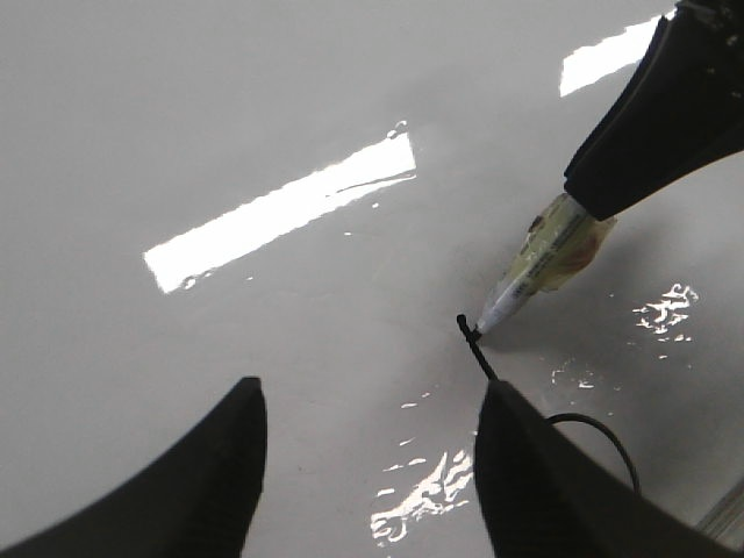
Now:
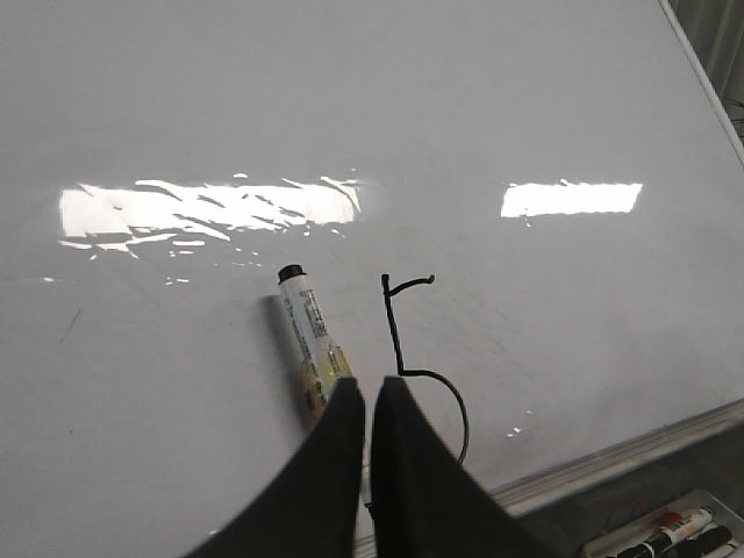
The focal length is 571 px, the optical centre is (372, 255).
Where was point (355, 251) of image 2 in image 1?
[413, 304]
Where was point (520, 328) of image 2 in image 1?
[650, 302]
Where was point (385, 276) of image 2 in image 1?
[461, 317]
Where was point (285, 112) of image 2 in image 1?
[269, 172]
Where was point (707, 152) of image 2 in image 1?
out of view
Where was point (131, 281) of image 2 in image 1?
hidden
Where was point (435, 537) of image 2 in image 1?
on the gripper
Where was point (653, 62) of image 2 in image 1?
out of view
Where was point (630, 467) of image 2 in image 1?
out of view
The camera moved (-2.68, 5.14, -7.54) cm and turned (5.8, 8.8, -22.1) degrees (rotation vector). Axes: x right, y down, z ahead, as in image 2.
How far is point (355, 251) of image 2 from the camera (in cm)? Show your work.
Same point in image 1: (413, 304)
Lens distortion: small
Corrected for the turn = (413, 304) rotated by (-5.8, -8.8, 22.1) degrees = (294, 357)
Shift in y = 357 - 251 = 106 px
Pixels from centre = 357 - 255 = 102 px
Depth = (focal length · move down - pixels from centre · move ahead) / shift = (571 · 5.14 - 102 · (-7.54)) / 106 = (2934.94 - (-769.08)) / 106 = 3704.02 / 106 = 34.9 cm
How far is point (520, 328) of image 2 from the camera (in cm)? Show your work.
Same point in image 1: (650, 302)
Lens distortion: small
Corrected for the turn = (650, 302) rotated by (-5.8, -8.8, 22.1) degrees = (508, 437)
Shift in y = 437 - 328 = 109 px
Pixels from centre = 437 - 255 = 182 px
Depth = (focal length · move down - pixels from centre · move ahead) / shift = (571 · 5.14 - 182 · (-7.54)) / 109 = (2934.94 - (-1372.28)) / 109 = 4307.22 / 109 = 39.5 cm
